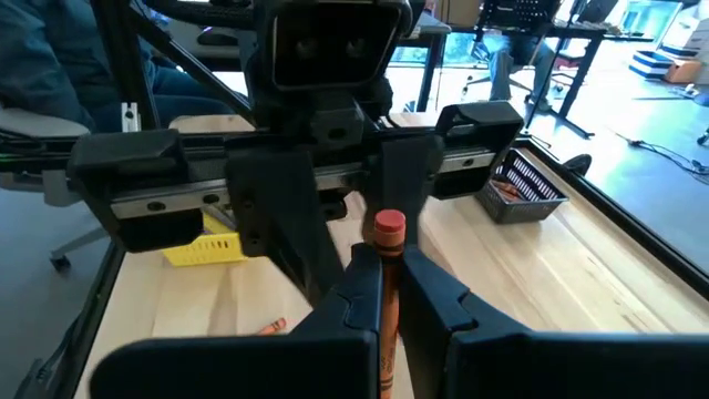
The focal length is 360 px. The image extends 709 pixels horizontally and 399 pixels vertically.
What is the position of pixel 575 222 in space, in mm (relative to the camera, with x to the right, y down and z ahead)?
(348, 36, 582)

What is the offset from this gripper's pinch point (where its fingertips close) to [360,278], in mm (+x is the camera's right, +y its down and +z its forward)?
(-11, -1, -28)

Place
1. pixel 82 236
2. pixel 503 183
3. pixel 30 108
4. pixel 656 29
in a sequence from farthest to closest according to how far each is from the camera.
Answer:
1. pixel 656 29
2. pixel 82 236
3. pixel 30 108
4. pixel 503 183

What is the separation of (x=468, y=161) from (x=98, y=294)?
420 mm

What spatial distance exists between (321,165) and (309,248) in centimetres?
4.7

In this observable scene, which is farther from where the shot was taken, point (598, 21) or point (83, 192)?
point (598, 21)

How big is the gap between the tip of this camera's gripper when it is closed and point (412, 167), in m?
0.049

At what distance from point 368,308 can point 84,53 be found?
1259 millimetres

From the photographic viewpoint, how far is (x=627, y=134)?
3092mm

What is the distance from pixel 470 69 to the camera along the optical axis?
11.913 ft

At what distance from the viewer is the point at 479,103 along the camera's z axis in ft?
0.544

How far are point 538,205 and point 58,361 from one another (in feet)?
1.958

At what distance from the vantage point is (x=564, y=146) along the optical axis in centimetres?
283.2

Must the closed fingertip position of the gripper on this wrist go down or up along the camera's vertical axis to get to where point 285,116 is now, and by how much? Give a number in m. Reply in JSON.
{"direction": "up", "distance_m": 0.053}

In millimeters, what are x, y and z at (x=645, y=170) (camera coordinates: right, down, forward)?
(2112, -221, 2650)

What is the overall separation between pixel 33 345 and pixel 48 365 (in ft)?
3.920

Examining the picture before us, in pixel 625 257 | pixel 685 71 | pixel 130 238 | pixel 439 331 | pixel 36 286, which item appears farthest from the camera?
pixel 685 71

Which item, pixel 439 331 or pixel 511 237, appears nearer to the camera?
pixel 439 331

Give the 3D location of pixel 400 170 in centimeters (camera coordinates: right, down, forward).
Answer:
(1.6, -1.2, 14.4)

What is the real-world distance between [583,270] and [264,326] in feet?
1.397

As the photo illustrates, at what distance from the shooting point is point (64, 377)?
0.318 meters

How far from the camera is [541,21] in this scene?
2216mm

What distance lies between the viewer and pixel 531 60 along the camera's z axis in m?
2.505

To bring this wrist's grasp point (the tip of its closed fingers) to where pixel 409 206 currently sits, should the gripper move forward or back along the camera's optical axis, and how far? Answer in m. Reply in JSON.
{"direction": "forward", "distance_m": 0.035}

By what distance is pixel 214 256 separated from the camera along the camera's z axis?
0.432 meters

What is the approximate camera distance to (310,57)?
13.8 cm

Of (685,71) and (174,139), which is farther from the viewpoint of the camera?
(685,71)
